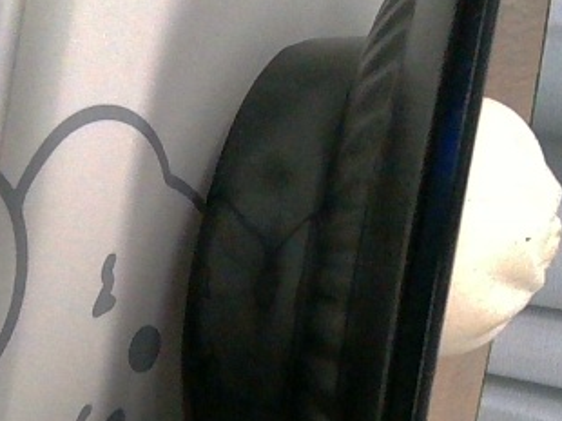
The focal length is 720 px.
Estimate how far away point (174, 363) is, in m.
0.147
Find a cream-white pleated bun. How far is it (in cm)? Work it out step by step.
Position in the image: (508, 274)
Opposite edges: (491, 339), (529, 127)
Span in pixels = √((529 − 491)² + (339 − 127)²) = 215 px
Physical span ≈ 4.1 cm
Distance = focal length × physical span / span in pixels = 720 × 4.1 / 215 = 13.7 cm
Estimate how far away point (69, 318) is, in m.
0.111
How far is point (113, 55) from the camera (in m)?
0.110
